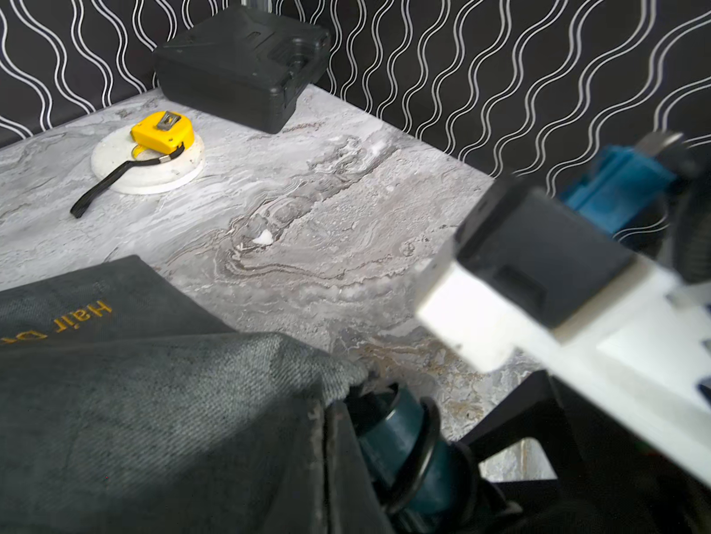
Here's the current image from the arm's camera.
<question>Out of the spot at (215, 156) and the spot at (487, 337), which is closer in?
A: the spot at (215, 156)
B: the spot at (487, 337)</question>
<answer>B</answer>
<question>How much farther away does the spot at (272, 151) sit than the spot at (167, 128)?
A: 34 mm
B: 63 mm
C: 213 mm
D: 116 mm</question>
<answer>B</answer>
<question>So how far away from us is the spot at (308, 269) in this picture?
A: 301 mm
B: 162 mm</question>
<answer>A</answer>
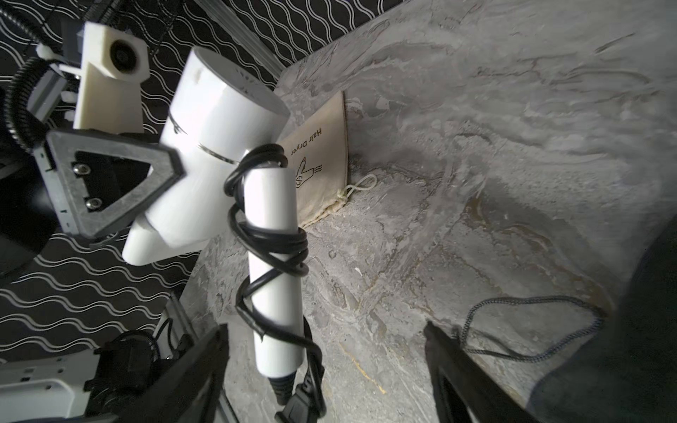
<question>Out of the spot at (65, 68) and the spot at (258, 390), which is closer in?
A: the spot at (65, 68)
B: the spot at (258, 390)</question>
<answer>A</answer>
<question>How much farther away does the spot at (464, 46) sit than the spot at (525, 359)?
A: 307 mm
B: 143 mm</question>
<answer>B</answer>
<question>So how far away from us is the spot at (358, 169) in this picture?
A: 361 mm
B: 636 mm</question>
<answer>A</answer>
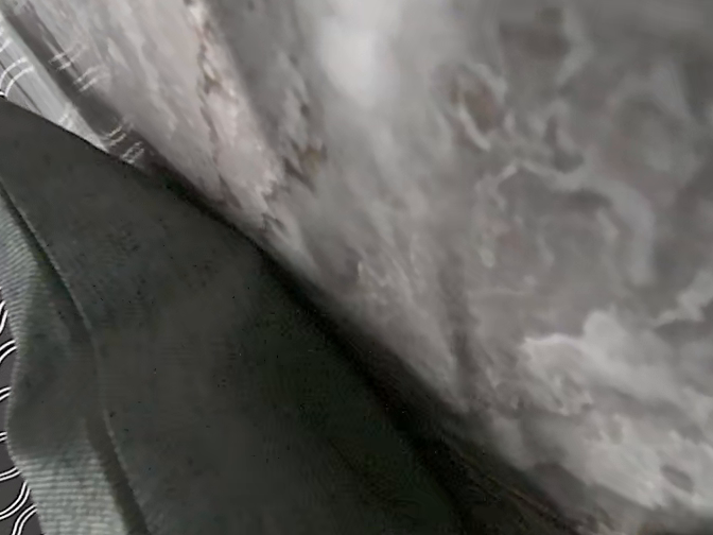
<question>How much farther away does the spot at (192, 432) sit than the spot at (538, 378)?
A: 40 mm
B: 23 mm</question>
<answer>A</answer>
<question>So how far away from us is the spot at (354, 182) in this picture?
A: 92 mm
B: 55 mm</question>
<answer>A</answer>
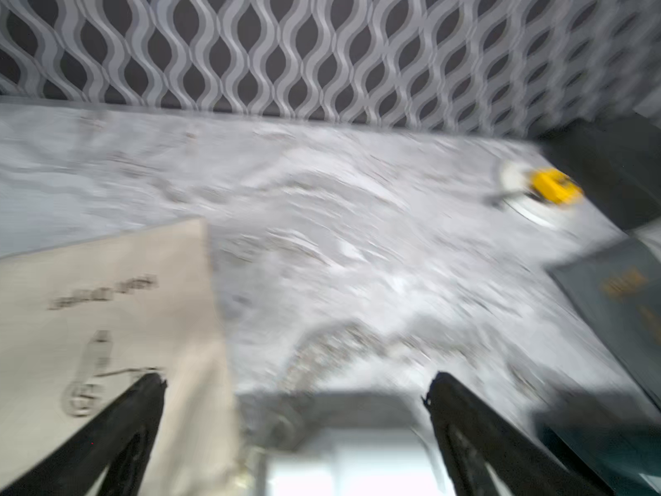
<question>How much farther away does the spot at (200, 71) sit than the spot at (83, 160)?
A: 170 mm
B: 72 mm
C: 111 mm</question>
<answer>B</answer>
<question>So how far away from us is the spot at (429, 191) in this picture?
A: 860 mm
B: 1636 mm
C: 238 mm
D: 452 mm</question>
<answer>D</answer>
